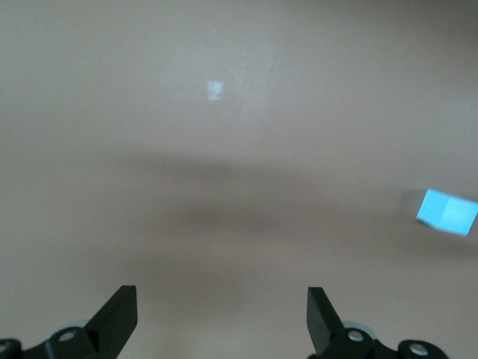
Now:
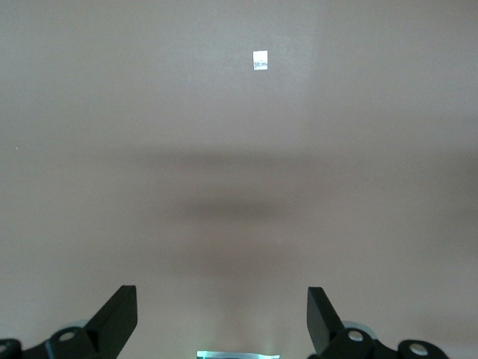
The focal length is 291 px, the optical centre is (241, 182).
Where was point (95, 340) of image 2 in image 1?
on the gripper
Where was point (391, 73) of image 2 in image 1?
[342, 117]
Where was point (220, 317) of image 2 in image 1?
[156, 347]
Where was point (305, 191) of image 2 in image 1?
[252, 224]
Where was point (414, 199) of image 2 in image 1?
[359, 241]
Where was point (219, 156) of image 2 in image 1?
[166, 181]
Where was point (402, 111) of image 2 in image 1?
[351, 155]
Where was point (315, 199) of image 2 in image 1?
[261, 233]
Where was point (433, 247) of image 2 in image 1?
[375, 290]
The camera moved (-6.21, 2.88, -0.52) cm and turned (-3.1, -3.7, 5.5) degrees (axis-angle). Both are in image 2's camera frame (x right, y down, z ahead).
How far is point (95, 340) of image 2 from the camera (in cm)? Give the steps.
In image 1: it moves with the camera, so can't triangulate
Estimated depth ≈ 11.3 cm
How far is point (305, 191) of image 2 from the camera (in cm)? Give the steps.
In image 1: (252, 224)
Lens distortion: small
Without the rotation = (252, 224) rotated by (3.1, 3.7, -5.5) degrees = (274, 206)
Disparity in x = 274 − 305 = -31 px
Pixels from centre = 274 − 241 = 33 px
Depth = (focal length × move right − pixels from centre × move ahead) ÷ disparity = (291 × (-6.21) − 33 × (-0.52)) ÷ (-31) = (-1807.11 − (-17.16)) ÷ (-31) = -1789.95 ÷ (-31) = 57.7 cm
